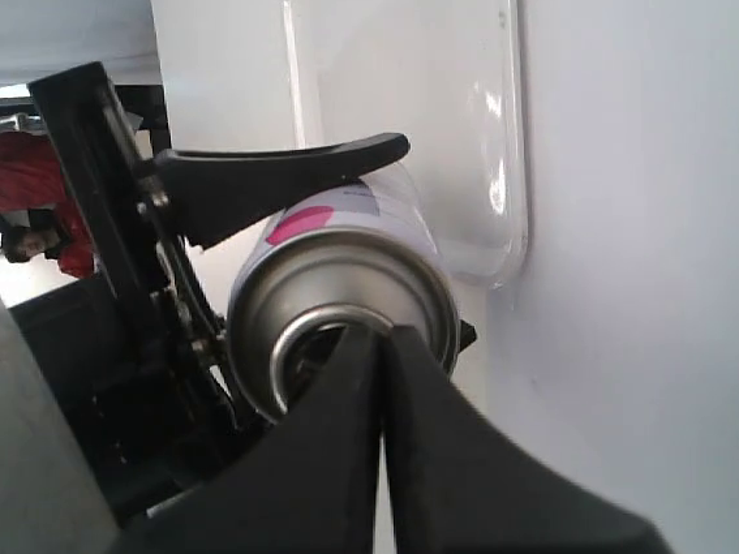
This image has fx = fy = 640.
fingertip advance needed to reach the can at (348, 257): 2.6cm
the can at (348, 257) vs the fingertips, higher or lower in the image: higher
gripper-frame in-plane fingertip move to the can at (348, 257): 0.6cm to the left, 2.0cm up
